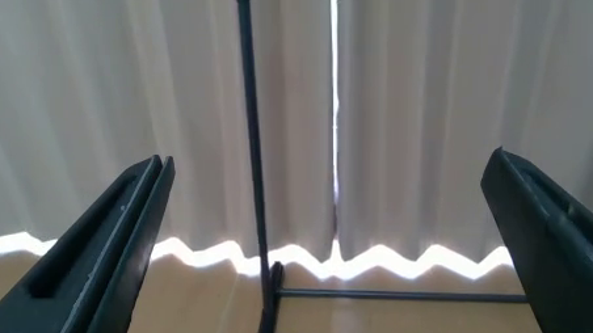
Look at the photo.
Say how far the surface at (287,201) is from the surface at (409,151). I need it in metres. About 0.36 m apart.
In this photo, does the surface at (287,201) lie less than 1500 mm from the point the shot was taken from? yep
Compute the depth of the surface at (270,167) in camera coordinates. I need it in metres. Maybe 1.15 m.
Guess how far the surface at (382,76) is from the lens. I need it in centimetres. 101 cm from the camera.
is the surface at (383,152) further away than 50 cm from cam yep
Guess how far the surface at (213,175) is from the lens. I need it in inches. Around 46 in.
